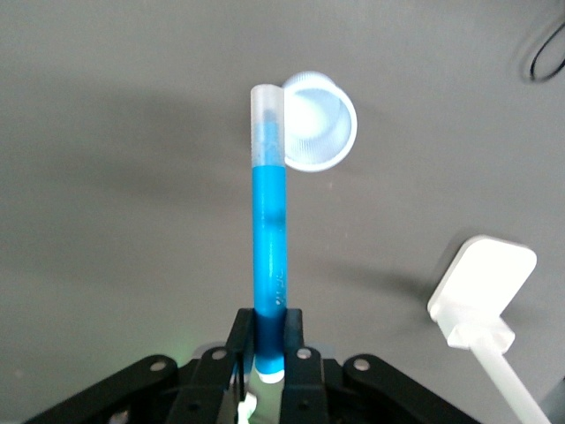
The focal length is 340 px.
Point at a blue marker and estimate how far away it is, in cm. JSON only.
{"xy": [267, 97], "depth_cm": 15.1}
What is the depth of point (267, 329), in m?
0.15
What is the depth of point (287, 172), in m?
0.47
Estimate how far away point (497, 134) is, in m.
0.44
